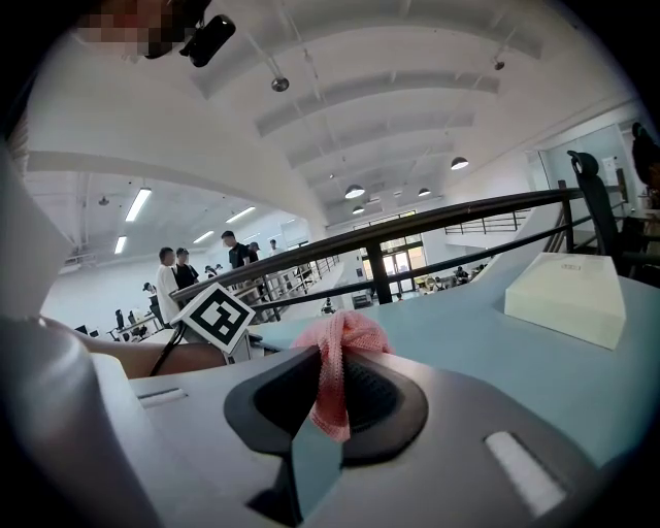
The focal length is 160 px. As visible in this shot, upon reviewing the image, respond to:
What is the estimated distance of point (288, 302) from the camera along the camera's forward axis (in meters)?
0.80

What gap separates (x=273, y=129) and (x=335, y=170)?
312.5cm

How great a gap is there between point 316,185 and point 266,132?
3210 millimetres

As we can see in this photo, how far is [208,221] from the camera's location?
512.8 cm

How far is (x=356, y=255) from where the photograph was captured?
839.8 centimetres

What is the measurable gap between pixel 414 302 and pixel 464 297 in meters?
0.15

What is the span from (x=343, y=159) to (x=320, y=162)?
0.80m

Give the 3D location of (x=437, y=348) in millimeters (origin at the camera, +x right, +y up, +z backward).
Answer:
(211, -151, -245)

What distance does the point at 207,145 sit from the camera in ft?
4.70

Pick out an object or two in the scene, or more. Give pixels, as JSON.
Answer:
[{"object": "cloth", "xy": [339, 351]}]

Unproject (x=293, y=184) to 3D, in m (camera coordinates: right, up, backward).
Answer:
(-1.050, 2.589, -4.352)

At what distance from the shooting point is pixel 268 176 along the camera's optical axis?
295.6 centimetres

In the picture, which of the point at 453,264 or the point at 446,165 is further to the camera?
the point at 446,165

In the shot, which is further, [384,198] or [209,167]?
[384,198]

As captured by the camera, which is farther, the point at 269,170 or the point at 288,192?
the point at 288,192

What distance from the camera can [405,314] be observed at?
409mm

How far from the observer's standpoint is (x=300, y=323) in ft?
1.90

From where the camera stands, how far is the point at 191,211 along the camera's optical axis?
442.5 centimetres
